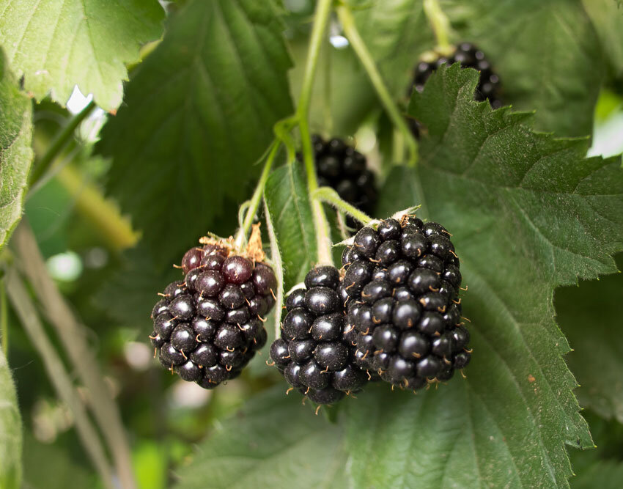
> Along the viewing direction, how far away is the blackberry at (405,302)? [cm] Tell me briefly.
About 12.9 centimeters from the camera.
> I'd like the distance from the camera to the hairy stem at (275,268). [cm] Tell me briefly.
Roughly 15.0 centimeters from the viewpoint.
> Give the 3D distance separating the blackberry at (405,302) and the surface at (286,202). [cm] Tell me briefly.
About 3.7 centimeters, straight-line.
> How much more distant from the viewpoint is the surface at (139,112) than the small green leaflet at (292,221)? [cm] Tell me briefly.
The surface at (139,112) is farther by 2.9 centimeters.
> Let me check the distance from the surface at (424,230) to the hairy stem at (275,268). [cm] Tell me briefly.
Just about 2.8 centimeters.
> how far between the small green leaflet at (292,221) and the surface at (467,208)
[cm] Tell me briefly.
roughly 3.5 centimeters
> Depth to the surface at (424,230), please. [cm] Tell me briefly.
About 13.7 centimeters from the camera.
